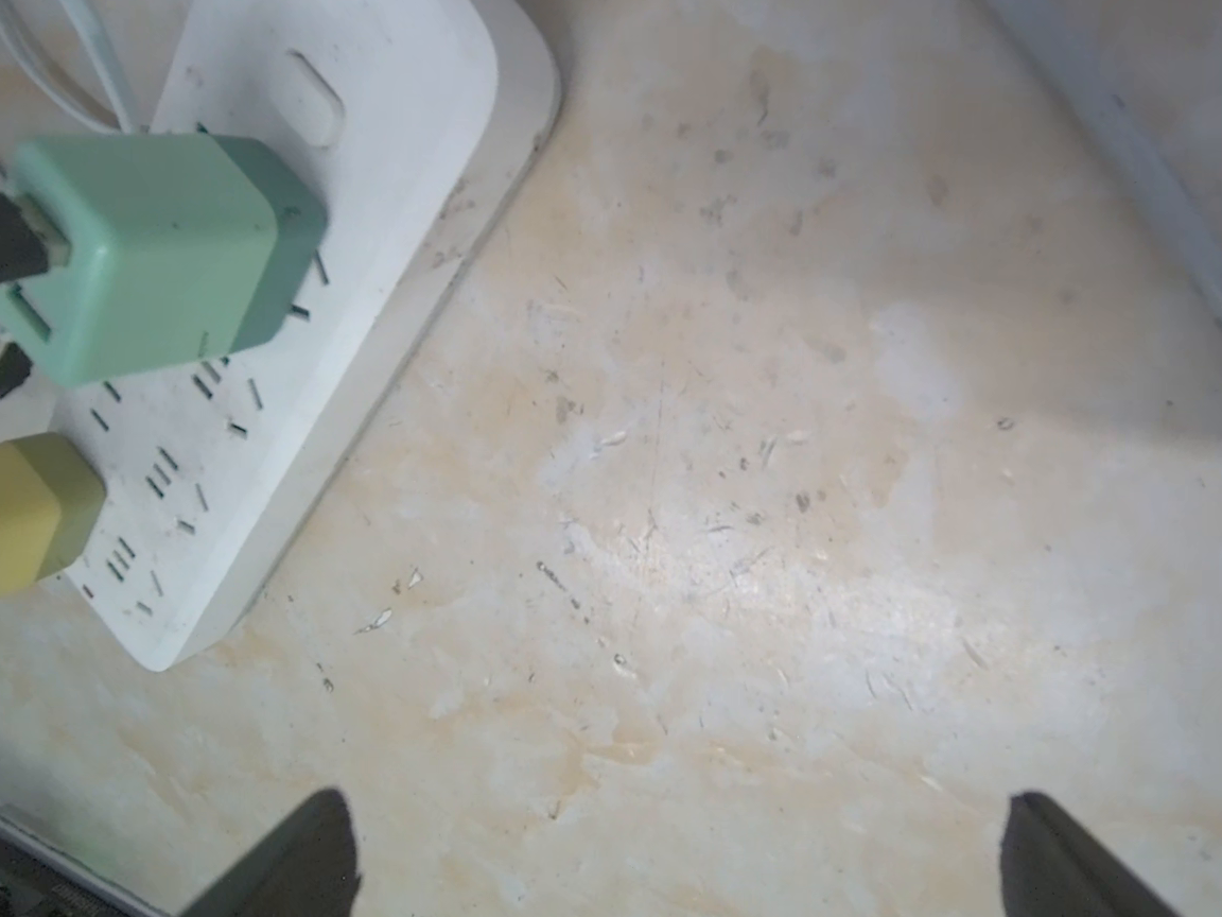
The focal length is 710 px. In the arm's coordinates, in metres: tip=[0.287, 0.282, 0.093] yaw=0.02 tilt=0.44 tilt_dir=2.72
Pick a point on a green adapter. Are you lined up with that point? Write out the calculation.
Green adapter: pixel (187, 222)
Spot straight below the gripper: (813, 534)
Gap right in the image: about -0.108 m
Gap up in the image: about 0.064 m
Image right, in the arm's axes = (cos(yaw), sin(yaw)) = (cos(0.02), sin(0.02)) = (1.000, 0.020)
Image up, in the arm's axes = (-sin(yaw), cos(yaw)) = (-0.020, 1.000)
Move = gap right * image right + gap up * image up = -0.108 * (1.000, 0.020) + 0.064 * (-0.020, 1.000) = (-0.109, 0.062) m
New position = tip + move = (0.287, 0.282) + (-0.109, 0.062) = (0.178, 0.344) m
Length of the move = sqrt((-0.109)^2 + 0.062^2) = 0.125 m
Lined up (within 0.02 m)? 0.125 >= 0.02, so no
